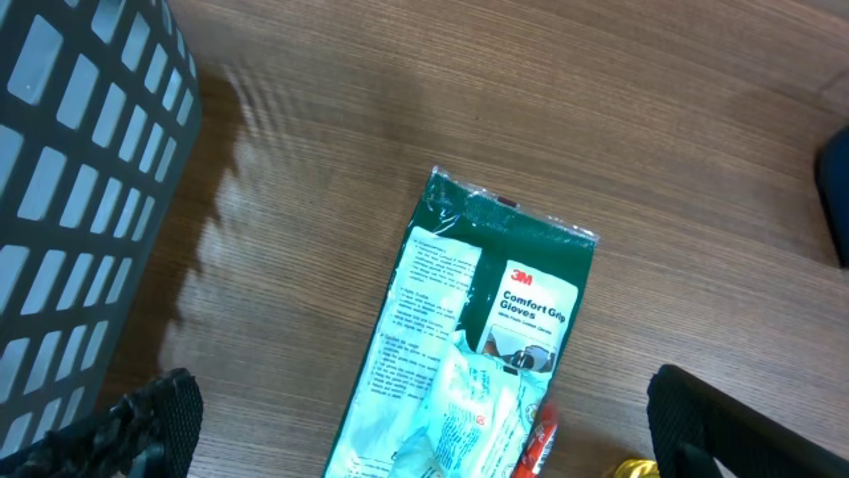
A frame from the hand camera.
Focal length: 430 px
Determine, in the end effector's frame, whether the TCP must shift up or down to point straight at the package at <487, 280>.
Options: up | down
down
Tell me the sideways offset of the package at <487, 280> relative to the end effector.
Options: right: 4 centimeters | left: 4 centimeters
right: 4 centimeters
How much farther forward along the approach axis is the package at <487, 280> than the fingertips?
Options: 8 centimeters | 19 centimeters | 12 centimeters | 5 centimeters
19 centimeters
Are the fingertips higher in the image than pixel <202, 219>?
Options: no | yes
no
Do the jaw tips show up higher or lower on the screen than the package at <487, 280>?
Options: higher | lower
lower
